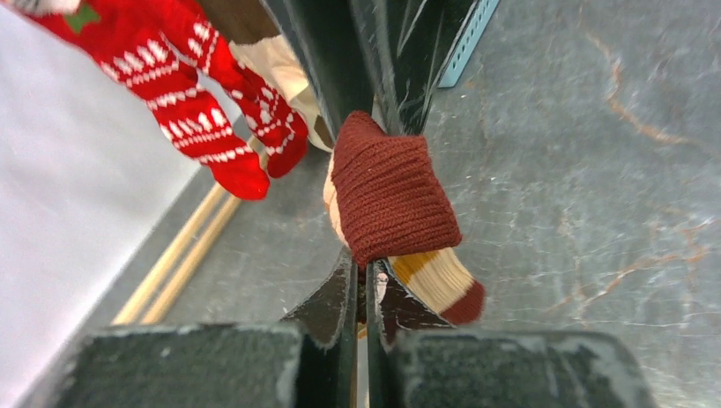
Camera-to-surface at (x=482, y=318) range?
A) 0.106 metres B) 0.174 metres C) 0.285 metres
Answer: C
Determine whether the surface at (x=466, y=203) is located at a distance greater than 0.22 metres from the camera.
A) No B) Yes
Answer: B
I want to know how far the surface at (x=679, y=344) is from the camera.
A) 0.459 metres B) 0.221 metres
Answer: B
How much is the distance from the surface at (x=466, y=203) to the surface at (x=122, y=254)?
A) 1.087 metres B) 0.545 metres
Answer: B
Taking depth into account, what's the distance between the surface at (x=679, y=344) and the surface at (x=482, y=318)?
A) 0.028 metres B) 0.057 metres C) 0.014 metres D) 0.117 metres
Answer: D
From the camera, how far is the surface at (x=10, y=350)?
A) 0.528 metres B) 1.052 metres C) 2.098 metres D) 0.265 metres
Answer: A
